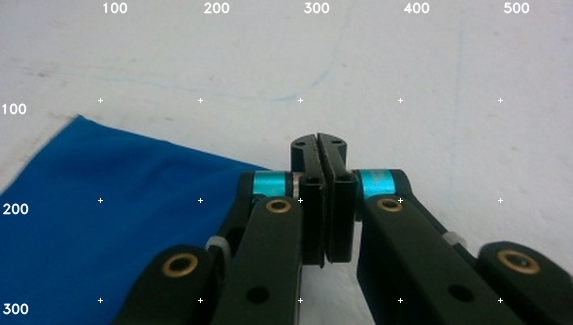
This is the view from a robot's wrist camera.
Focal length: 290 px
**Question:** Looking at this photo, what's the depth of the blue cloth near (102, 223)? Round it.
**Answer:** ~0.14 m.

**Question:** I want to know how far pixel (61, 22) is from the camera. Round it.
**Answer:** ~0.28 m.

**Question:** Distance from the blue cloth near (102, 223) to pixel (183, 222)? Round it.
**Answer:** ~0.04 m.

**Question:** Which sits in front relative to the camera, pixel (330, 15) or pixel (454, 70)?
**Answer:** Pixel (454, 70).

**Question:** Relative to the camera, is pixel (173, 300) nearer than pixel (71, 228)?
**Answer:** Yes.

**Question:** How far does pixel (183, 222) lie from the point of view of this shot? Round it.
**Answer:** ~0.13 m.

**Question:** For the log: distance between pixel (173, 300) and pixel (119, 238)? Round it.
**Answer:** ~0.11 m.

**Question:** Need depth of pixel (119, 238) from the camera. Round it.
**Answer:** ~0.14 m.

